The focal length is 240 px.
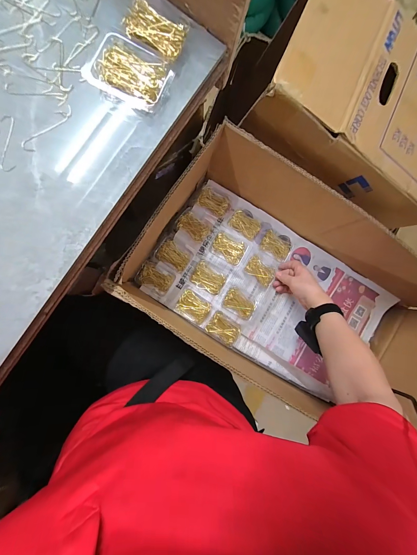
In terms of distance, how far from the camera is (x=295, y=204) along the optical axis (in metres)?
0.506

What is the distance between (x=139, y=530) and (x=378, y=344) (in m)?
0.649

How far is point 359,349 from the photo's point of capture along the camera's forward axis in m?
0.367

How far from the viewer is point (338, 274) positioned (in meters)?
0.604

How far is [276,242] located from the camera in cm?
57.4

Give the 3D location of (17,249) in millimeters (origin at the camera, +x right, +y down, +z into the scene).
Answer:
(-216, -32, 272)

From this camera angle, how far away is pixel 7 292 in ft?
0.886

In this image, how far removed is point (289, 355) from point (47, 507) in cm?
50.1

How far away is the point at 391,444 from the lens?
23.9 centimetres

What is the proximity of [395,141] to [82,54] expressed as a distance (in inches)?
21.79

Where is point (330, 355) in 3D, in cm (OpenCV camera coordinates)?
(20.1, 12.8, 39.6)

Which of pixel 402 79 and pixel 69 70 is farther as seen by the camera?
pixel 402 79

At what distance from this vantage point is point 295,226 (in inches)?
23.63

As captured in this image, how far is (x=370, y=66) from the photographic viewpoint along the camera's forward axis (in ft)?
1.473

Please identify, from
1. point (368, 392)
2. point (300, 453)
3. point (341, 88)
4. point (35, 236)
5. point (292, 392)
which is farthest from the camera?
point (292, 392)

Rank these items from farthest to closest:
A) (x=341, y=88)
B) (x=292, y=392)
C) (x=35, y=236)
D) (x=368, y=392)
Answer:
1. (x=292, y=392)
2. (x=341, y=88)
3. (x=368, y=392)
4. (x=35, y=236)

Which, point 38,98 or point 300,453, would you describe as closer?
point 300,453

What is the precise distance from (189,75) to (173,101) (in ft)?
0.139

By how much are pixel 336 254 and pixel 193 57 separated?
1.566 feet

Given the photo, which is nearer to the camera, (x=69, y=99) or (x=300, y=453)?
(x=300, y=453)

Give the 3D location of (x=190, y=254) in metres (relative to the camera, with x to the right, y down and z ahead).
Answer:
(-0.042, -0.054, 0.560)

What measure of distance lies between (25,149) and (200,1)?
0.279m

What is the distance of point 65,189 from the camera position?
28.5 cm
